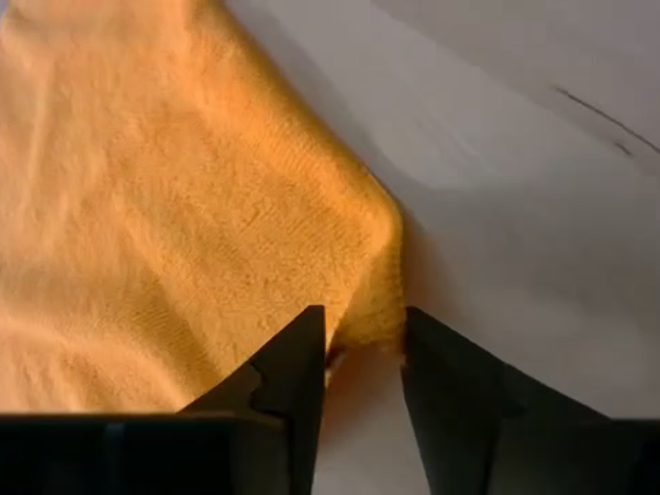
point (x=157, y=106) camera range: 193 mm
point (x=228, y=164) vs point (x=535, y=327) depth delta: 56 mm
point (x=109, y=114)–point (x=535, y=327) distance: 202 mm
